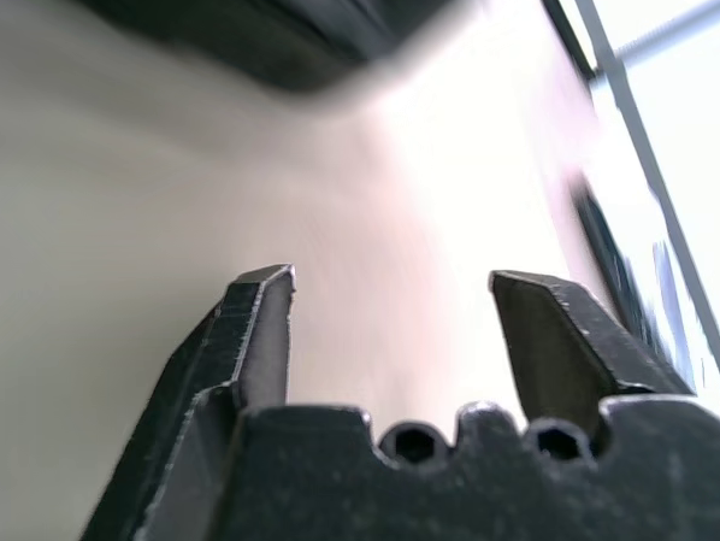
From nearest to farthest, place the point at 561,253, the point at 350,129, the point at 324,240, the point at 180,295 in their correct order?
the point at 180,295, the point at 324,240, the point at 350,129, the point at 561,253

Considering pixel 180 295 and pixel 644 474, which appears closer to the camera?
pixel 644 474

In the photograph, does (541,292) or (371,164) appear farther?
(371,164)

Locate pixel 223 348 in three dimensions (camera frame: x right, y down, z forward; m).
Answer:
(-0.020, 0.011, 0.070)

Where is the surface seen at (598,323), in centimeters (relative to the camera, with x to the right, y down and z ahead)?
(3.7, 0.8, 7.4)

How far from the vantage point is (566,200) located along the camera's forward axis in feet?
1.381

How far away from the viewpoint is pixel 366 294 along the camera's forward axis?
0.503 feet

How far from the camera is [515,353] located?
101 mm

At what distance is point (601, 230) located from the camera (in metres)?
0.391

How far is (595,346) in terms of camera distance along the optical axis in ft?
0.224

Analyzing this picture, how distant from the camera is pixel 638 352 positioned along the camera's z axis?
6.8cm

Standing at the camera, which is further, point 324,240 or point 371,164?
point 371,164

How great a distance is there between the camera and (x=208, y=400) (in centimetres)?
6.3

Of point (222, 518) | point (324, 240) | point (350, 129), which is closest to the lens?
point (222, 518)

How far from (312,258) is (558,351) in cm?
7.8

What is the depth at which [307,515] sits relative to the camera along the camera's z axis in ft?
0.163

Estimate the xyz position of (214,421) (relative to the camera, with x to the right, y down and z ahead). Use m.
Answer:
(-0.019, 0.020, 0.063)

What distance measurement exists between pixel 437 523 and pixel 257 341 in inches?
1.47

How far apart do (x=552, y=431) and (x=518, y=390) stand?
0.125 feet

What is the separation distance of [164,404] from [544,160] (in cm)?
40.1

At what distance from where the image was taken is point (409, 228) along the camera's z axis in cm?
19.3

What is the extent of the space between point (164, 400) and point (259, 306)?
0.022 m

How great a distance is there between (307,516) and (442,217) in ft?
0.600
